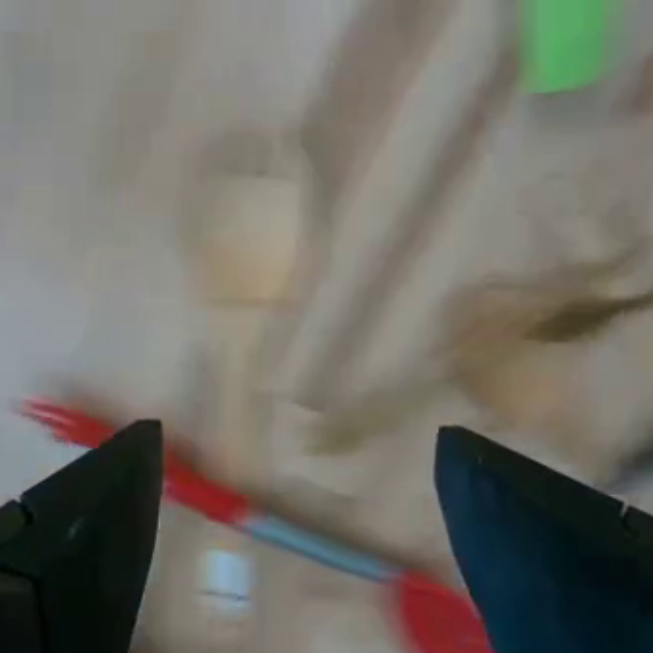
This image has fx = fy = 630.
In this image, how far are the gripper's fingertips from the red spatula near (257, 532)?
26.4 cm
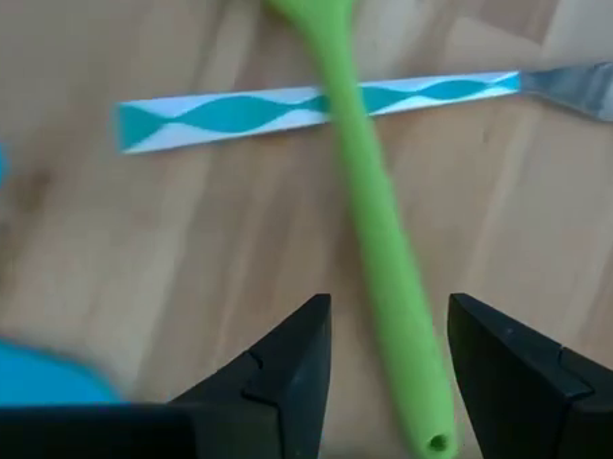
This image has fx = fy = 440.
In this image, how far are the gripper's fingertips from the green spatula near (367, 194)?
3.8 cm
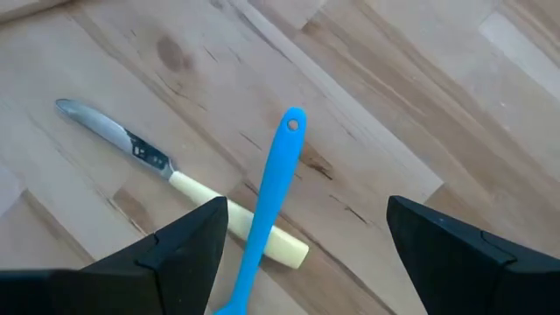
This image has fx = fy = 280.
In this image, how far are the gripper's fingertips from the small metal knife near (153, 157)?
14.7 cm
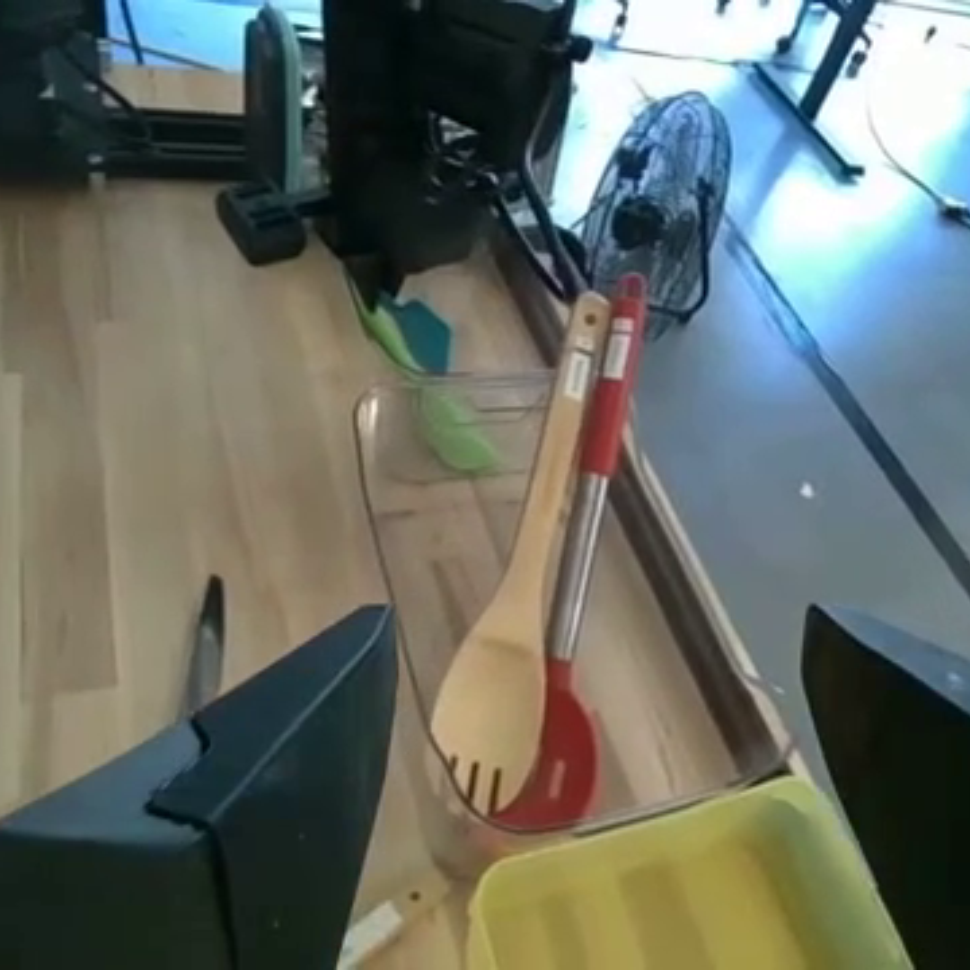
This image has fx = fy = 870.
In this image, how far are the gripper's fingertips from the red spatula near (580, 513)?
38.2 cm
